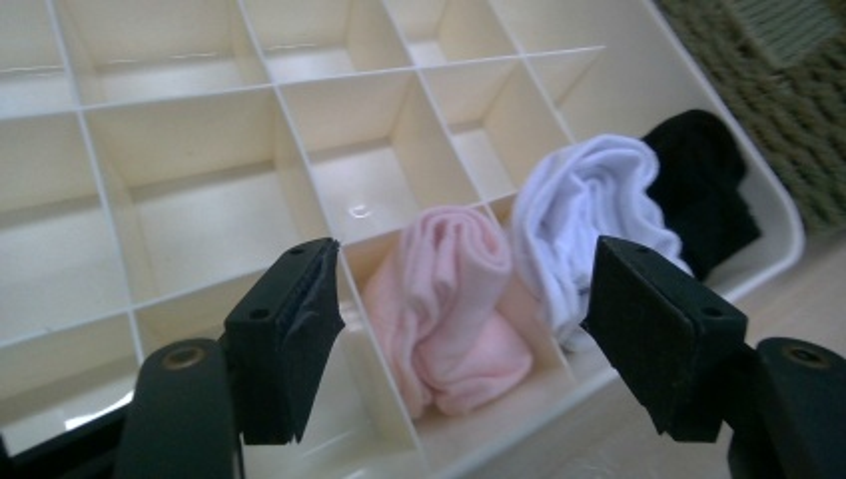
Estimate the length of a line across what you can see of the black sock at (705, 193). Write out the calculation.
Actual size: about 5.9 cm
Edge pixels: (668, 121), (736, 252)
Apparent size = sqrt((736 - 668)^2 + (252 - 121)^2) = 148 px
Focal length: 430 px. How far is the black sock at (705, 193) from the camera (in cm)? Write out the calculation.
Depth = focal length * actual size / apparent size = 430 * 5.9 / 148 = 17.1 cm
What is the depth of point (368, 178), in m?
0.20
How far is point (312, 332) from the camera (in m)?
0.08
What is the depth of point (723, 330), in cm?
6.5
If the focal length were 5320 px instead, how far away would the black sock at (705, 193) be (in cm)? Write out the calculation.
Depth = focal length * actual size / apparent size = 5320 * 5.9 / 148 = 212.1 cm
